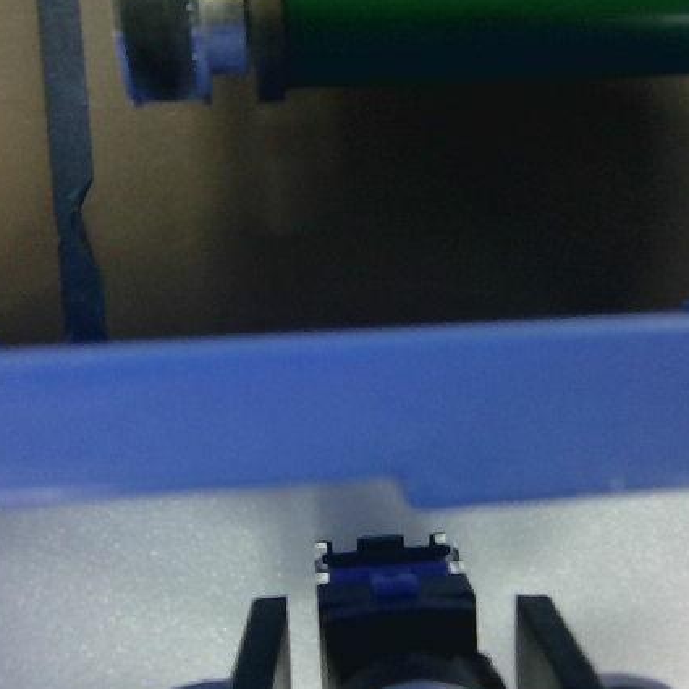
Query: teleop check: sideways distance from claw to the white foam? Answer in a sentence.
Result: The side offset from the fingertips to the white foam works out to 74 mm to the left.
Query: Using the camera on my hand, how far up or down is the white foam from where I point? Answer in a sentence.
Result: To bring the jaws onto the white foam vertically in the wrist view, the gripper should travel 1 mm up.
